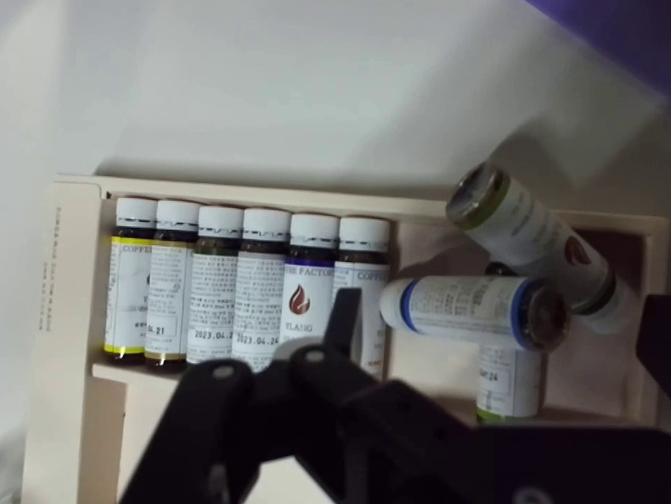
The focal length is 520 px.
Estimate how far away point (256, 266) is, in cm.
22.0
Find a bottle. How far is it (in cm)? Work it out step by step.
Position in the image: (135, 210)
Opposite edges: (122, 363), (135, 198)
Size in the image = √((135 - 122)² + (363 - 198)²) = 166 px
Actual size ≈ 7.8 cm
Depth = focal length × actual size / size in the image = 520 × 7.8 / 166 = 24.4 cm
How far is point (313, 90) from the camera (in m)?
0.244
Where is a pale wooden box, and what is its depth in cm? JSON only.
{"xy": [97, 402], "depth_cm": 25.2}
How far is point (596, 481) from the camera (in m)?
0.083
